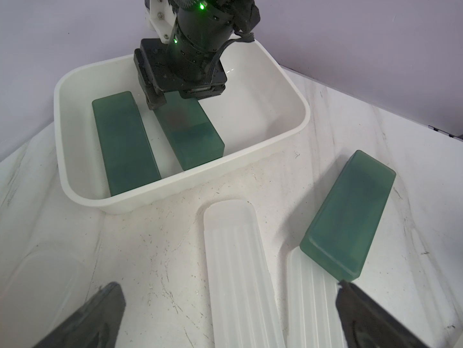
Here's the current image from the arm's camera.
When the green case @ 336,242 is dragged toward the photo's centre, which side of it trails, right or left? right
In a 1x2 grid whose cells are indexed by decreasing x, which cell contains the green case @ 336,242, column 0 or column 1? column 0
